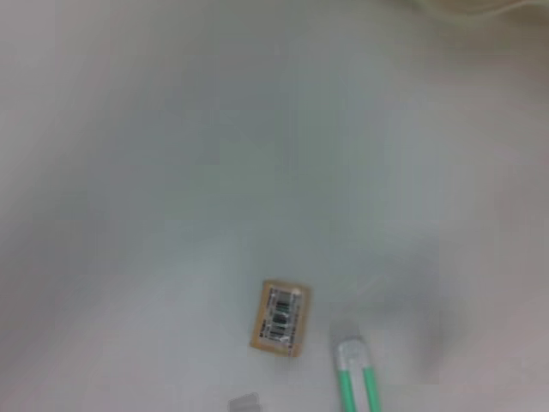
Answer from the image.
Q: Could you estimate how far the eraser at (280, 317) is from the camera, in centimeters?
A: About 24.2cm
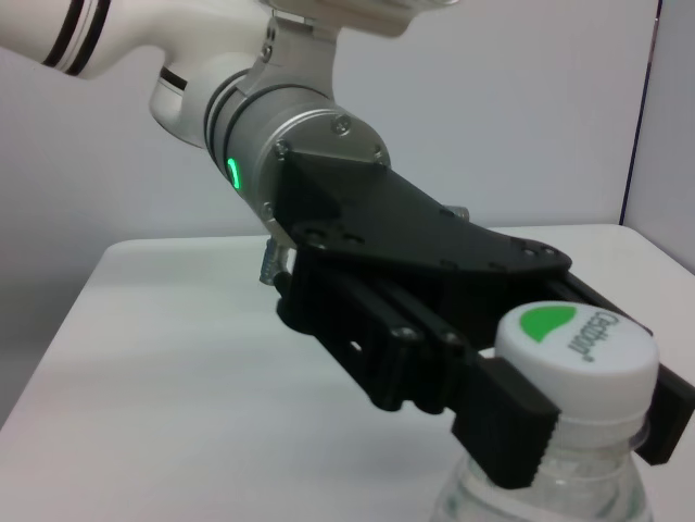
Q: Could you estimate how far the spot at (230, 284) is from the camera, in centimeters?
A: About 64.9cm
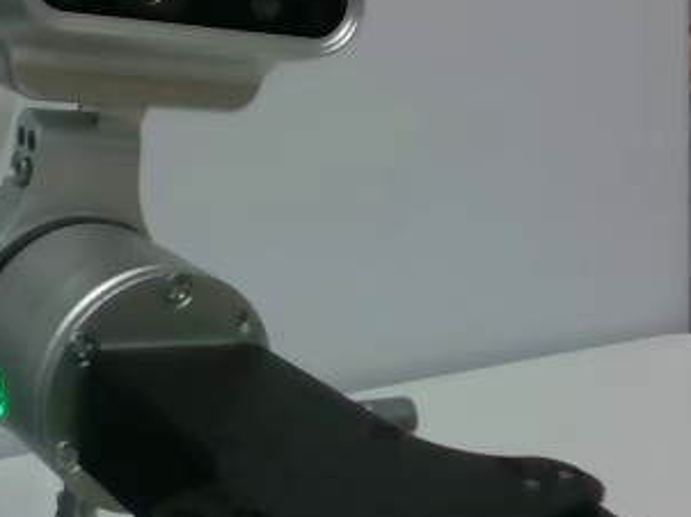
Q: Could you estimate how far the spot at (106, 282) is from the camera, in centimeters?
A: About 26.7cm
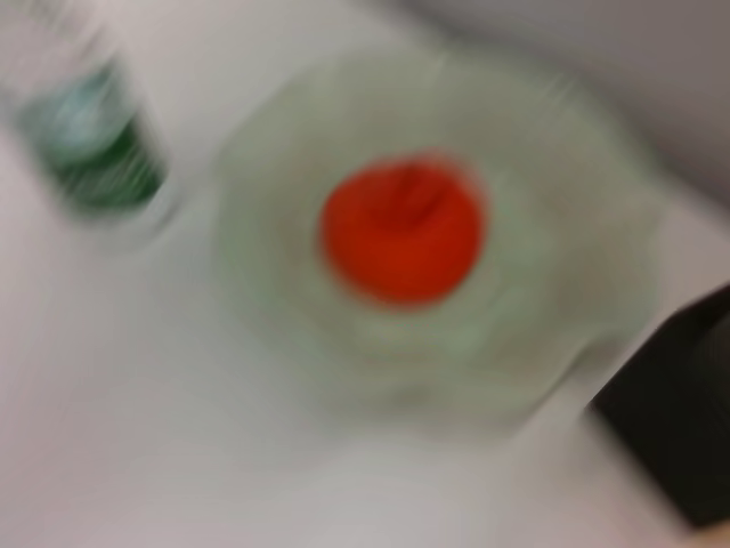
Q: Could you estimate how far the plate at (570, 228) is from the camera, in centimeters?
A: About 38.0cm
